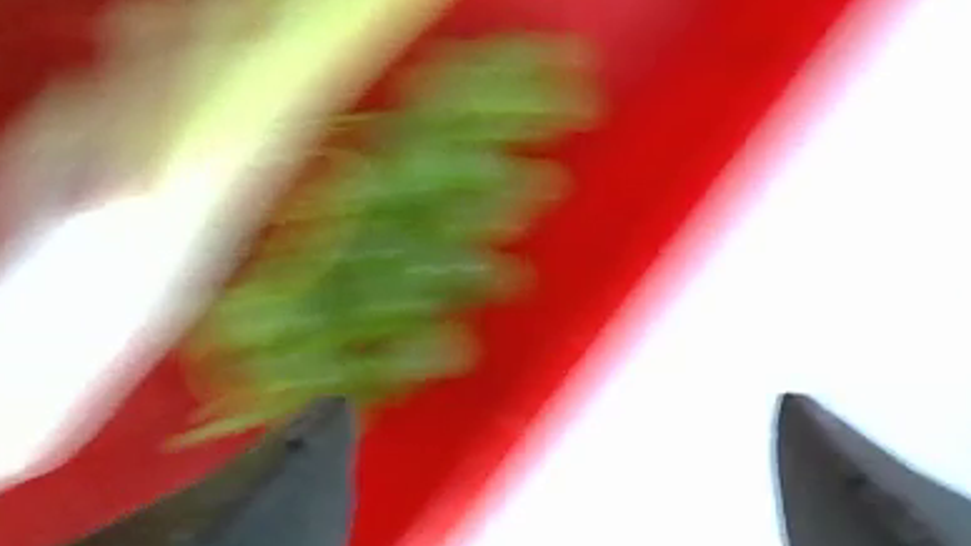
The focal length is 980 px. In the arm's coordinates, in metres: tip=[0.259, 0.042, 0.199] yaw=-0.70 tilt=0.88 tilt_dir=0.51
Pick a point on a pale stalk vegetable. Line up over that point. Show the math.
Pale stalk vegetable: at (141, 256)
Spot straight below the gripper: (365, 317)
Error right in the picture ~ -0.061 m
Error up in the picture ~ 0.019 m
Picture right, in the arm's axes = (cos(yaw), sin(yaw)) = (cos(-0.70), sin(-0.70)) = (0.765, -0.644)
Picture up, in the arm's axes = (-sin(yaw), cos(yaw)) = (0.644, 0.765)
Move = error right * picture right + error up * picture up = -0.061 * (0.765, -0.644) + 0.019 * (0.644, 0.765) = (-0.034, 0.054) m
Goal = tip + move = (0.259, 0.042) + (-0.034, 0.054) = (0.225, 0.096) m
Length of the move = sqrt((-0.034)**2 + 0.054**2) = 0.064 m
Lined up to begin with (within 0.02 m)? 0.064 >= 0.02, so no
